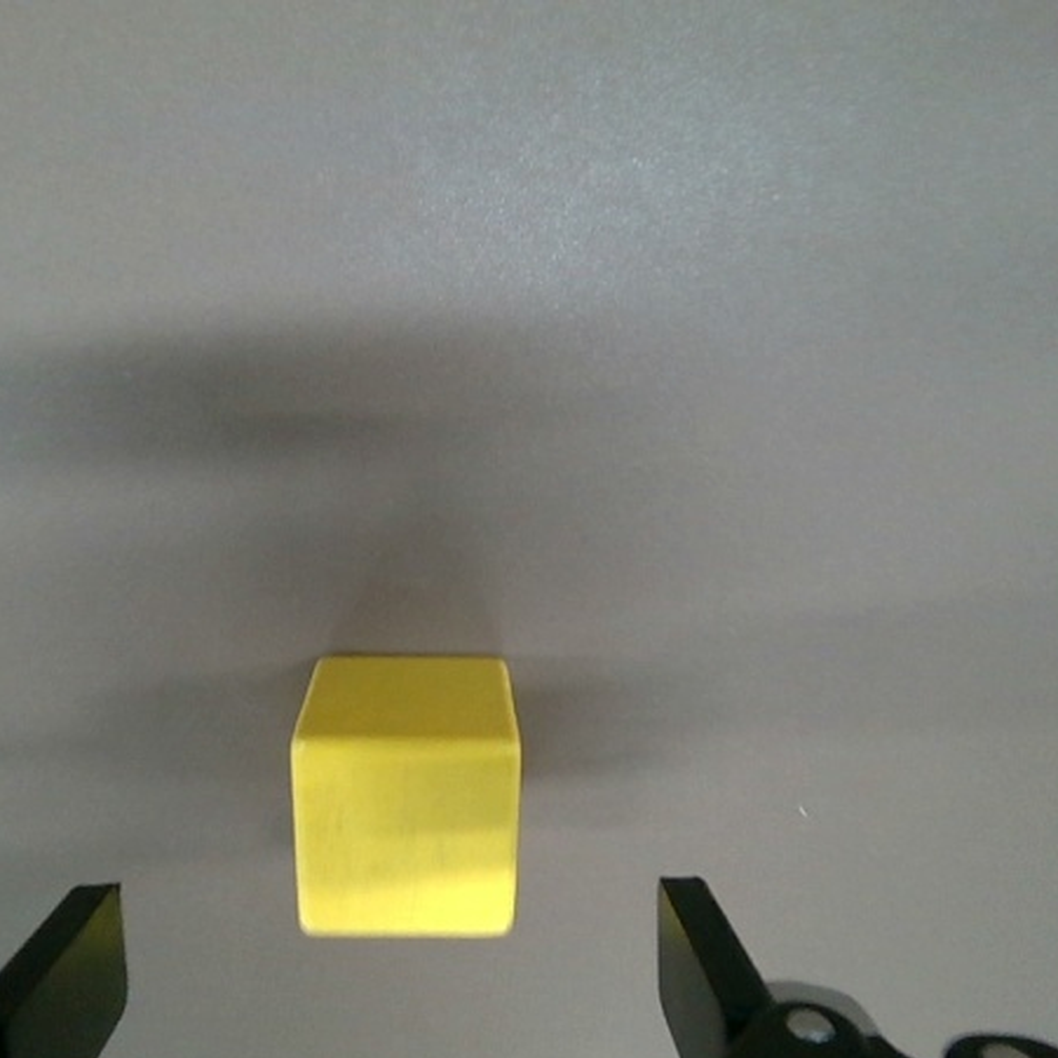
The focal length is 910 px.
Input: Could a parallel gripper set to 0.03m close around the yellow block? True or false?
Output: false
Input: I want to know how far the yellow block is from the camera. I need it in meters. A rough figure will do. Number only.
Output: 0.20
